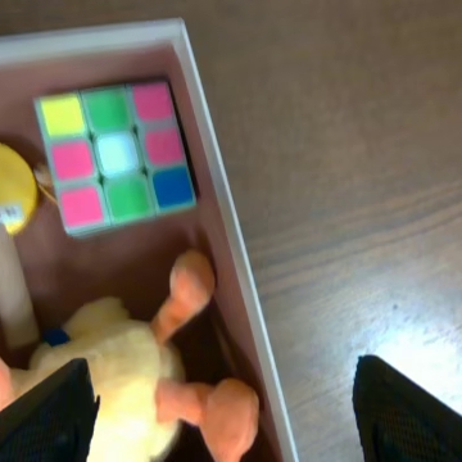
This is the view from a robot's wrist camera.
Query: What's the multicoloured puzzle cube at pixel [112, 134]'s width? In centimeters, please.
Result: 5.5 centimetres.
